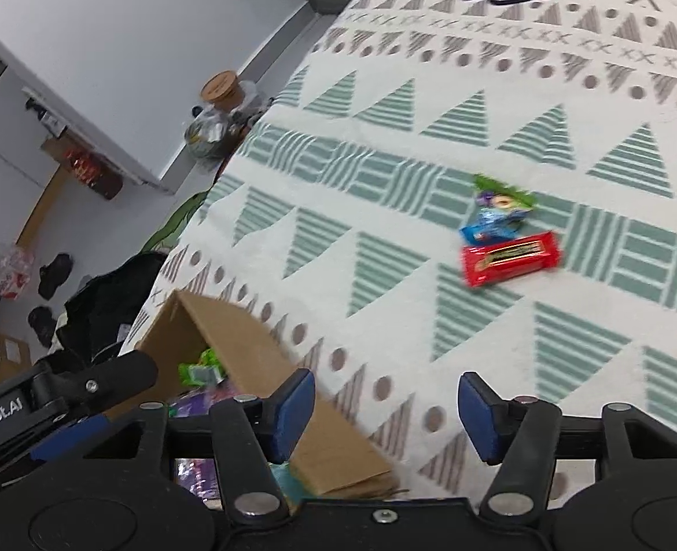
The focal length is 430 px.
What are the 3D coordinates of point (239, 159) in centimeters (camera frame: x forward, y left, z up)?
(51.1, 12.4, 14.2)

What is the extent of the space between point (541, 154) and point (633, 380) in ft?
0.647

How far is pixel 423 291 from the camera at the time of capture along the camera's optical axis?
0.327 m

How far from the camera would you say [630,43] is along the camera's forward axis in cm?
31.4

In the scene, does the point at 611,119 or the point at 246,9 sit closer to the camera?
the point at 611,119

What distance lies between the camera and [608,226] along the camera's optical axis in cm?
26.7

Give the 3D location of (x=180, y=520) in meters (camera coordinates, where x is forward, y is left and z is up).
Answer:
(0.052, 0.023, -0.034)

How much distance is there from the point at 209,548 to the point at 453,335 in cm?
27.0

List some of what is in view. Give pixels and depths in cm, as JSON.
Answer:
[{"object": "red bar", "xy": [508, 258], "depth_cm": 28.3}]

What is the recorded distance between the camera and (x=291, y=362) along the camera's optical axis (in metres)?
0.326

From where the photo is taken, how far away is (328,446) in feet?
0.801

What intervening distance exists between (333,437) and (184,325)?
0.157 m

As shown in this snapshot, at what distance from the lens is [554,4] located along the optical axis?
1.247 ft

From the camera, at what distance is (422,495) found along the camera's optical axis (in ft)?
0.850

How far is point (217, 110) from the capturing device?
128.8 centimetres

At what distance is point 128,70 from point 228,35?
1.285 feet

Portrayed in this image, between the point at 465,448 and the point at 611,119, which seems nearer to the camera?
the point at 465,448

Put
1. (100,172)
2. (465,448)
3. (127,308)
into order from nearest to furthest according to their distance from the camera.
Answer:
(465,448) < (127,308) < (100,172)
